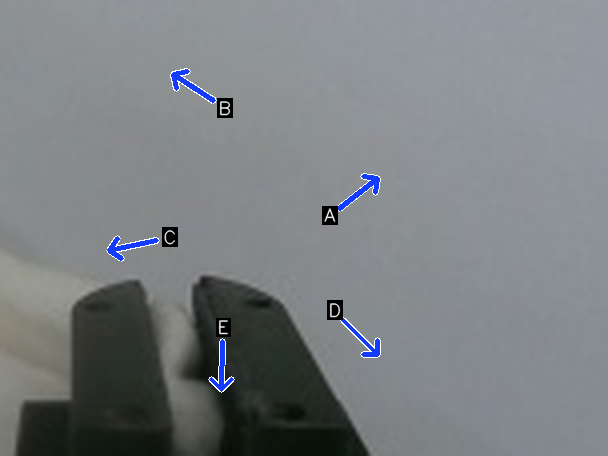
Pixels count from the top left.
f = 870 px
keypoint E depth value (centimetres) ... 8.7
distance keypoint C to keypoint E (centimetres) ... 10.0
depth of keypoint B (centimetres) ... 21.7
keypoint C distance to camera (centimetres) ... 18.1
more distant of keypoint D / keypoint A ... keypoint A
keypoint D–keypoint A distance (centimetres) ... 4.7
